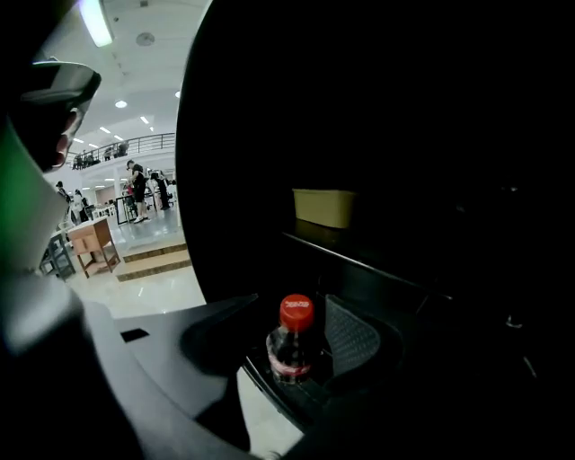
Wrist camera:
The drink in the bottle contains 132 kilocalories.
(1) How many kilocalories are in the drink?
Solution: The drink contains 132 kilocalories.
(2) Looking at this photo, is the point at (x=316, y=196) farther from the camera than the point at (x=184, y=244)?
Solution: No.
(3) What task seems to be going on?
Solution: Gripping a bottle
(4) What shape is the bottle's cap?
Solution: The bottle's cap is round, like a short cylinder.
(5) the yellow box at (x=324, y=207) further than 0.4 m from cam
Solution: No.
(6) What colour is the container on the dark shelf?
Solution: The container on the shelf is yellow.
(7) Let me know whether the point at (x=333, y=225) is farther from the camera than 0.4 m.
Solution: No.
(8) Judging by depth only, is the point at (x=181, y=293) nearer to the viewer than the point at (x=333, y=211)?
Solution: No.
